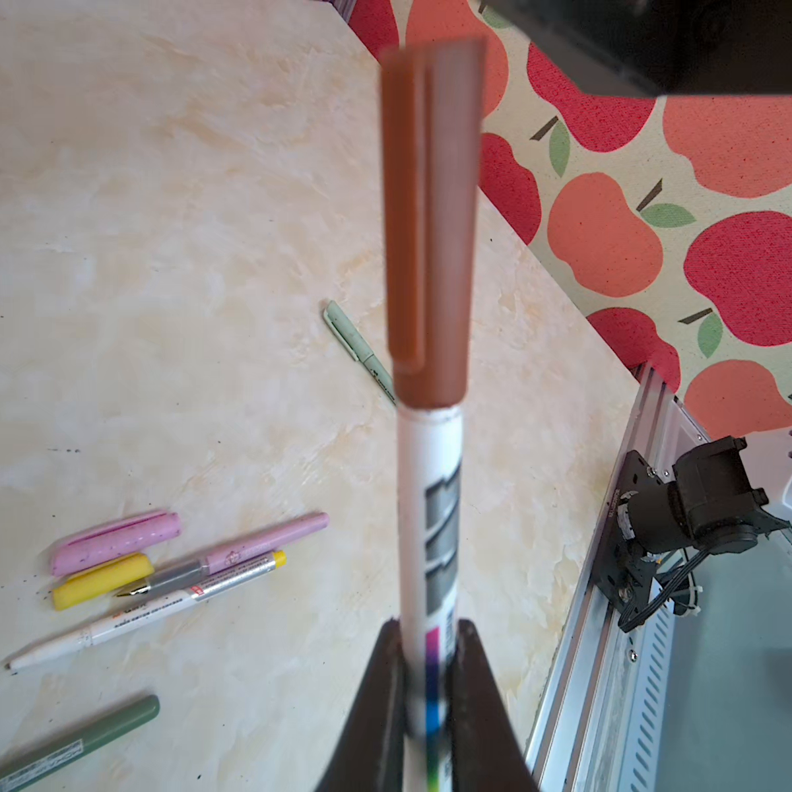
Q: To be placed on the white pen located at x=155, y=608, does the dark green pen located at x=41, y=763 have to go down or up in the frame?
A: up
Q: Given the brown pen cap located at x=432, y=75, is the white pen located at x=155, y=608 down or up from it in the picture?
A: down
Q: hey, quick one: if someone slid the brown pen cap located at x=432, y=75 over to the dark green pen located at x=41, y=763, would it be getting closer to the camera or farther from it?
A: farther
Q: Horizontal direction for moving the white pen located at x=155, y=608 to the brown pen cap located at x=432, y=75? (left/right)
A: right
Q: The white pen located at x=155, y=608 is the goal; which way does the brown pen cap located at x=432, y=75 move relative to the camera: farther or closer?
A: farther
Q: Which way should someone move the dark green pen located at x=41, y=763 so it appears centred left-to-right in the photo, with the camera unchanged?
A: right
